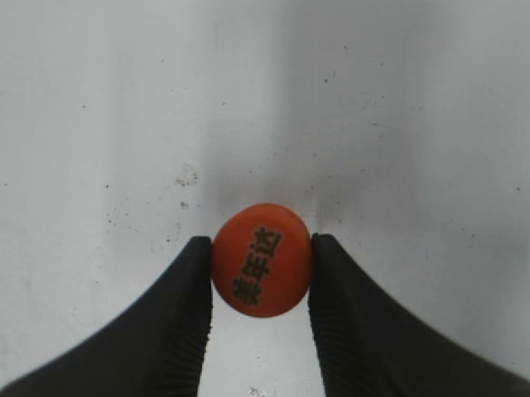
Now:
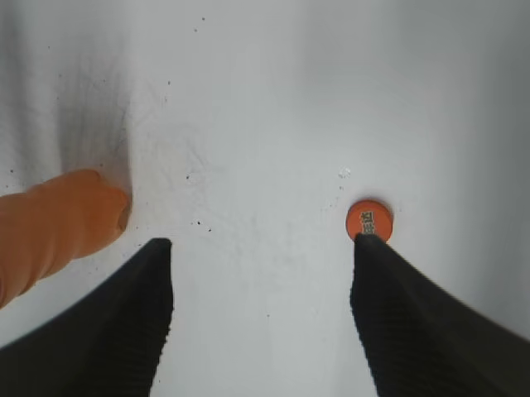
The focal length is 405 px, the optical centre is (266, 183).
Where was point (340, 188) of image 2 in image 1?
[175, 199]
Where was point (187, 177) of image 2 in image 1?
out of view
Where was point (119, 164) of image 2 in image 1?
out of view
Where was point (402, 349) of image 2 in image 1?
on the gripper
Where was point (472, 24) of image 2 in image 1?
out of view
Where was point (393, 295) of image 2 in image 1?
on the gripper
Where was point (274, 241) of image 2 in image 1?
[65, 316]
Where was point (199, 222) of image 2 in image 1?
out of view
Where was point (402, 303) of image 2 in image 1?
on the gripper
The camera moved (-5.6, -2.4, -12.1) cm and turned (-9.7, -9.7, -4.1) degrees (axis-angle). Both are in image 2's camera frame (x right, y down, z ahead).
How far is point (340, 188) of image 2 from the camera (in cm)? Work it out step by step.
Same point in image 1: (175, 199)
Lens distortion: small
Corrected for the turn = (175, 199) rotated by (9.7, 9.7, 4.1) degrees = (246, 126)
Disparity in x = 246 - 340 = -94 px
Pixels from centre = 246 - 266 = -20 px
Depth = (focal length * move right - pixels from centre * move ahead) / disparity = (405 * (-5.6) - (-20) * (-12.1)) / (-94) = (-2268 - 242) / (-94) = -2510 / (-94) = 26.7 cm
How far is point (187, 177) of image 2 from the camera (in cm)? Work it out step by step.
Same point in image 1: out of view, so can't triangulate
Depth by eye: about 29.6 cm
